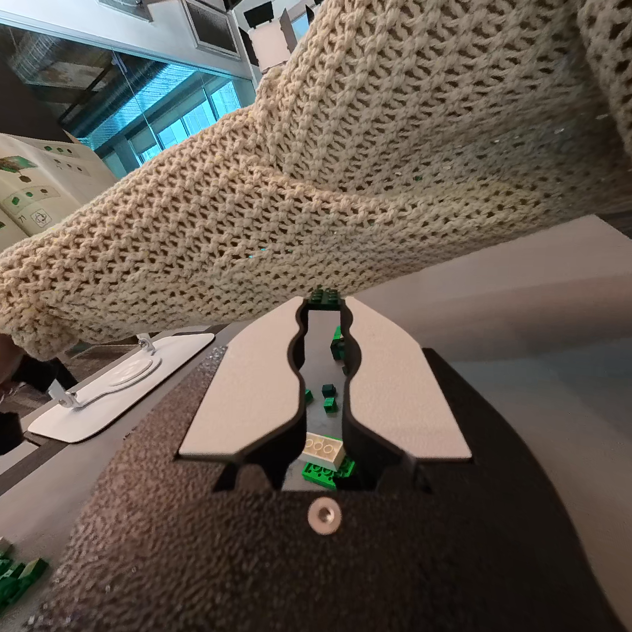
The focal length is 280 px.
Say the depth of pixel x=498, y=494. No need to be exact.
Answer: ~5 cm.
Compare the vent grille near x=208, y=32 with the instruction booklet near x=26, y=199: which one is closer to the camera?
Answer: The instruction booklet.
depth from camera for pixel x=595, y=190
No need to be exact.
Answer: ~14 cm.
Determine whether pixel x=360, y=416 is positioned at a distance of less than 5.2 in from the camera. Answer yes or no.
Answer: Yes.
